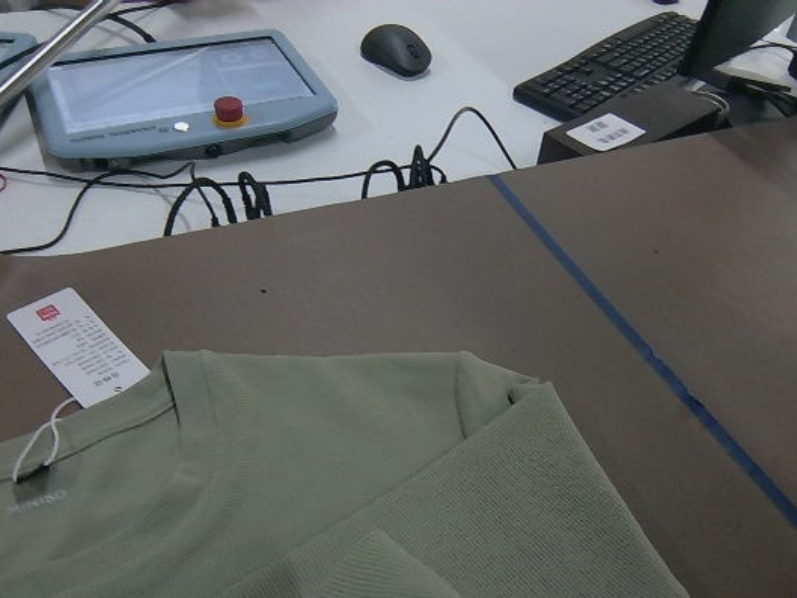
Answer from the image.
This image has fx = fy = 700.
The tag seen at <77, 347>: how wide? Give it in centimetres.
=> 4.2 cm.
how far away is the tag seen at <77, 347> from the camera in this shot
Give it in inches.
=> 16.2 in.
